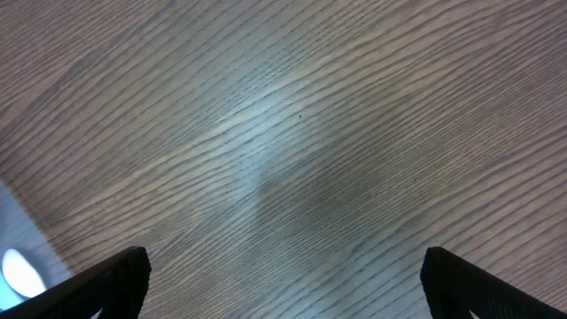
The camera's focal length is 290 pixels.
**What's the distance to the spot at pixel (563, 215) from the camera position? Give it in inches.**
10.1in.

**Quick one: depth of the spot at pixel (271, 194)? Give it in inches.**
10.6in.

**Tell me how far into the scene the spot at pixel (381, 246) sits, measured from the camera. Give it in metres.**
0.266m.

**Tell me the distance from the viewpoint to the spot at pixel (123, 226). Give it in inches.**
10.9in.

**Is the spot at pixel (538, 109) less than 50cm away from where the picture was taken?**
Yes.

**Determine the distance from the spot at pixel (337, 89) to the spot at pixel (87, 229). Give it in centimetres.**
27.6cm.

